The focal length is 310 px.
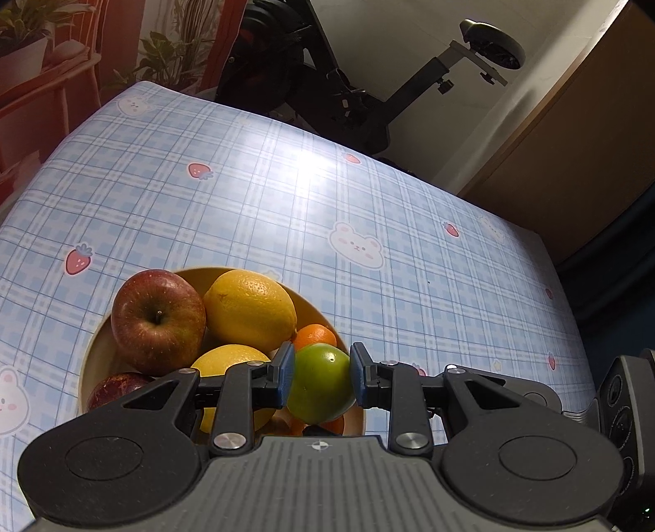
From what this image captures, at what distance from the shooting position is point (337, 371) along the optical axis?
14.4cm

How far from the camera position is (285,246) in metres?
0.291

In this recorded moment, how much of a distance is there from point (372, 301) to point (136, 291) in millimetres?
212

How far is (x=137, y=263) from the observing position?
21.9cm

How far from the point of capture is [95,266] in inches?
7.84

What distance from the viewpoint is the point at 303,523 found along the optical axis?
3.7 cm

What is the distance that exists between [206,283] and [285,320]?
6.9 cm

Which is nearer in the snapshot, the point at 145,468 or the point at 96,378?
the point at 145,468

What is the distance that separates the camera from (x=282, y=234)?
299mm

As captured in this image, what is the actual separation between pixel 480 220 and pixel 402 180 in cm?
16.9

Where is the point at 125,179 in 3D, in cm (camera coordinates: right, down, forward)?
(-20.1, -8.9, 25.4)

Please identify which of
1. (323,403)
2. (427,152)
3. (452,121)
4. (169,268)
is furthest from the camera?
(427,152)

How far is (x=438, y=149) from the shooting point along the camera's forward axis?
1199 mm

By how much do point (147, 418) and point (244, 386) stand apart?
1.25 inches

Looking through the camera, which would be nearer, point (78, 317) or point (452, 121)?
point (78, 317)

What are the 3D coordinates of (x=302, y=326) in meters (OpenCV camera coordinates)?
(-0.019, 0.046, 0.233)

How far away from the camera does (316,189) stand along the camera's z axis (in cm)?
35.5

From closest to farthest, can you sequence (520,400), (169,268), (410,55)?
(520,400)
(169,268)
(410,55)

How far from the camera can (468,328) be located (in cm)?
33.4

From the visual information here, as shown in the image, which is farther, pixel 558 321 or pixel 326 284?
pixel 558 321

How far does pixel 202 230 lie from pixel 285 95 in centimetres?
93.2

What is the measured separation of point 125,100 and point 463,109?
1.153 m

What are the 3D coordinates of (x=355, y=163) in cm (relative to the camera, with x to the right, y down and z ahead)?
(4.0, -14.6, 42.6)
